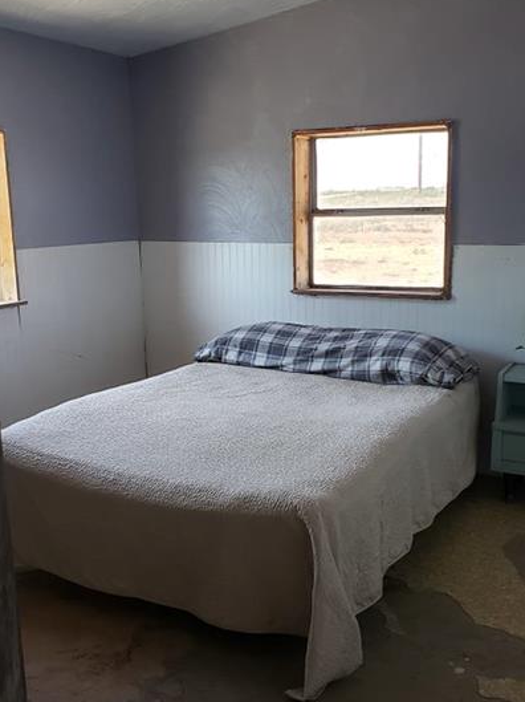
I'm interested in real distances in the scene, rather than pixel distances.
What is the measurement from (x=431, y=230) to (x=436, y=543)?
165 cm

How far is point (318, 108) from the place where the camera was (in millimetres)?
4023

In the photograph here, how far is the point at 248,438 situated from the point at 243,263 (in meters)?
1.89

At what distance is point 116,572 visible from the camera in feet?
8.16

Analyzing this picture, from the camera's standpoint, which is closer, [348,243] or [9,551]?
[9,551]

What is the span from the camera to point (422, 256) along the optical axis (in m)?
3.93

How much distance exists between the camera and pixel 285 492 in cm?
220

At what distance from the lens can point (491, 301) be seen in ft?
12.2

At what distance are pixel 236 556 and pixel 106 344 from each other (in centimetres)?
262

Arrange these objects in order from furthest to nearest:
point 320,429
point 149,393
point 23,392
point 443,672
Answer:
point 23,392, point 149,393, point 320,429, point 443,672

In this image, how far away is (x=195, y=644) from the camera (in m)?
2.43

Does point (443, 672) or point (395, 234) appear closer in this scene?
point (443, 672)

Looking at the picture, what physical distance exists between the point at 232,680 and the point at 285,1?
10.8 feet

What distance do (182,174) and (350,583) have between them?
3.02 m

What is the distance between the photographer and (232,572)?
2234 mm

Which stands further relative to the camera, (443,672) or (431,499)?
(431,499)

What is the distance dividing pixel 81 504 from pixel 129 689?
61 centimetres

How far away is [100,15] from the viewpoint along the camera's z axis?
372cm

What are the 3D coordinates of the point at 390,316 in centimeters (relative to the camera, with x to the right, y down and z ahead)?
(70, -19, 402)

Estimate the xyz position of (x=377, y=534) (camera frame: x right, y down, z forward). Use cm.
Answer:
(38, 61, 243)

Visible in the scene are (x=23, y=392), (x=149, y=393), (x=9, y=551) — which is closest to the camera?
(x=9, y=551)

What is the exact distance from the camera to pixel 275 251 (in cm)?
431

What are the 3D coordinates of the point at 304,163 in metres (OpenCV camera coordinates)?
(0.24, -1.06, 4.19)
